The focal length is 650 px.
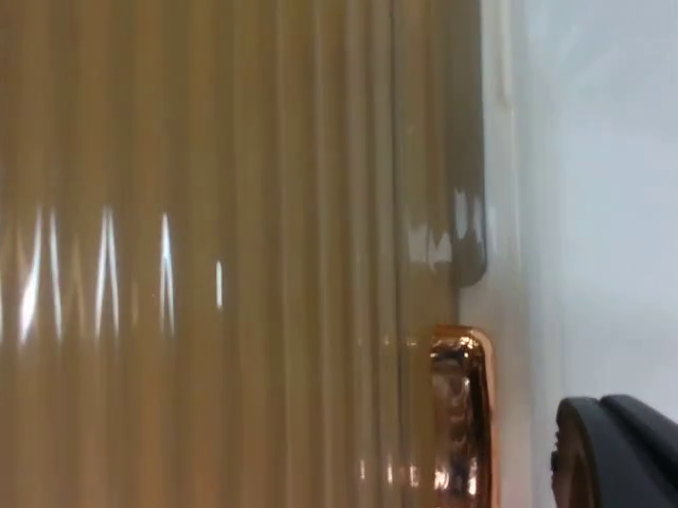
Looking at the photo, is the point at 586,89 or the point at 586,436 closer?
the point at 586,436

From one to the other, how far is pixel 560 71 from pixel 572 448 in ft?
0.674

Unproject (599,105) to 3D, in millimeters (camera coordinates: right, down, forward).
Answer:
(103, -65, 265)

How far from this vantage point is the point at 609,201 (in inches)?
10.31

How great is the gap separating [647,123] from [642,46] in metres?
0.030

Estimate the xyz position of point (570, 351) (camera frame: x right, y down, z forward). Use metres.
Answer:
(0.093, 0.035, 0.267)

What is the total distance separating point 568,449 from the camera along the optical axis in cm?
11.2

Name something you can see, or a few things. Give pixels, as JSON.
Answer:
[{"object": "lid", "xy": [213, 212]}]

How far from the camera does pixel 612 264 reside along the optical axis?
0.261 metres

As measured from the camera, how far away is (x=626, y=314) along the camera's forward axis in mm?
259

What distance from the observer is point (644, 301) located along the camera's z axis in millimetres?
256

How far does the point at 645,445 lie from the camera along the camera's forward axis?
9.6 cm

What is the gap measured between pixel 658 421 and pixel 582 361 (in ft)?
0.552

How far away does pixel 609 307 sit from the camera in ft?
0.857

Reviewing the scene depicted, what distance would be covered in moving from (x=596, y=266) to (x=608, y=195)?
0.094 ft

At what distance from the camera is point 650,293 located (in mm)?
256
